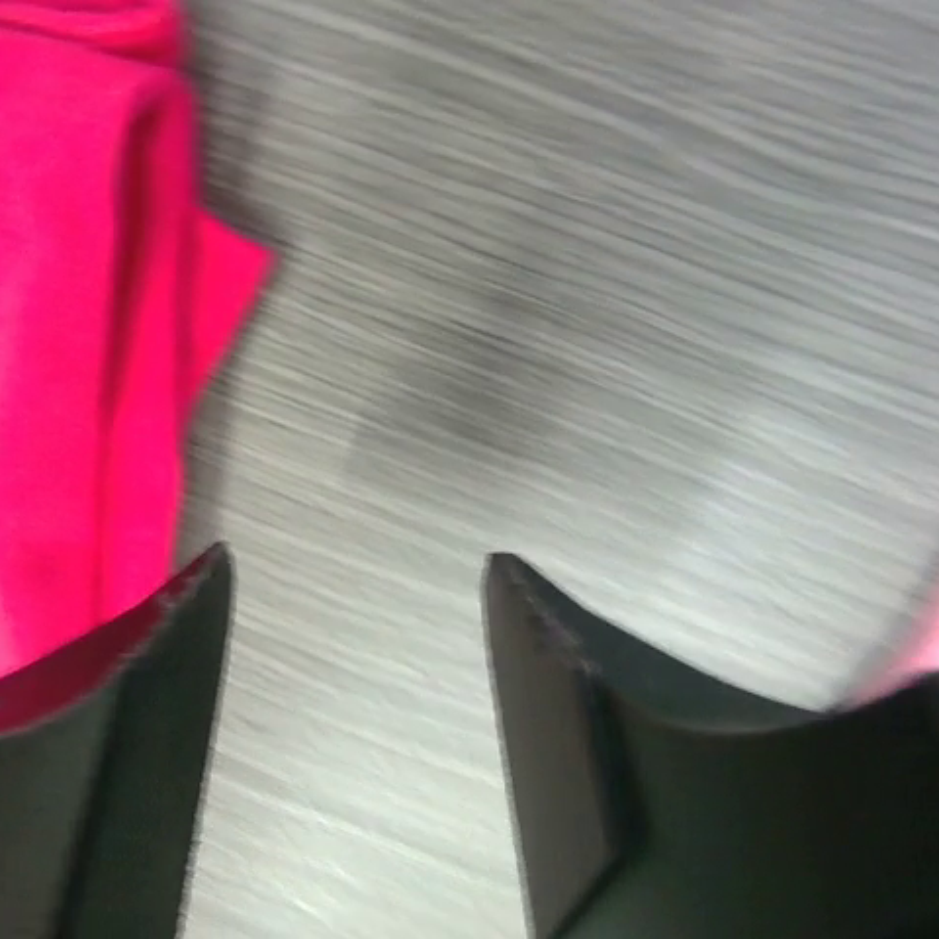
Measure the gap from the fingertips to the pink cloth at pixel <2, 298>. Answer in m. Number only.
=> 0.086
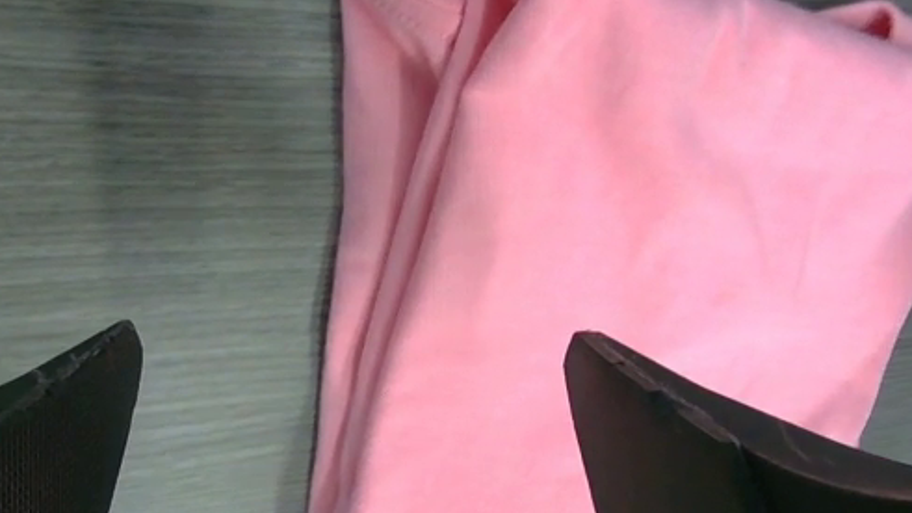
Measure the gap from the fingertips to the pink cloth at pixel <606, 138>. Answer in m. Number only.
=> 0.084
